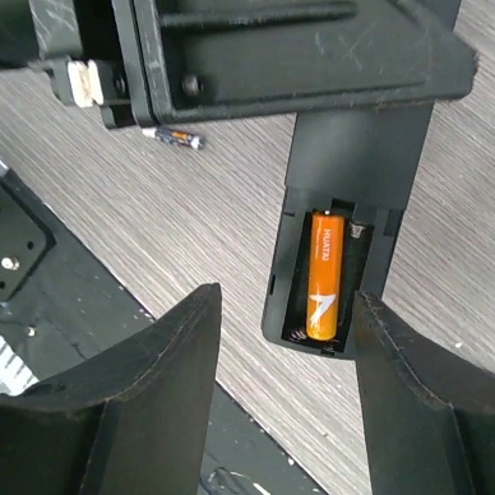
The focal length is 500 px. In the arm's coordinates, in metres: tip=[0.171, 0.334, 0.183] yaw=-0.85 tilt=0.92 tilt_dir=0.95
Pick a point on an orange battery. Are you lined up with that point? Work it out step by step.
Orange battery: at (327, 227)
Spot straight below the gripper: (298, 296)
Offset right in the picture ~ 0.011 m
Offset up in the picture ~ 0.022 m
Picture right, in the arm's axes = (cos(yaw), sin(yaw)) = (cos(-0.85), sin(-0.85)) = (0.660, -0.751)
Picture up, in the arm's axes = (-sin(yaw), cos(yaw)) = (0.751, 0.660)
Move = offset right * picture right + offset up * picture up = 0.011 * (0.660, -0.751) + 0.022 * (0.751, 0.660) = (0.024, 0.006) m
Goal = tip + move = (0.171, 0.334) + (0.024, 0.006) = (0.195, 0.340) m
Length of the move = sqrt(0.024**2 + 0.006**2) = 0.025 m
Lined up (within 0.02 m)? 0.025 >= 0.02, so no
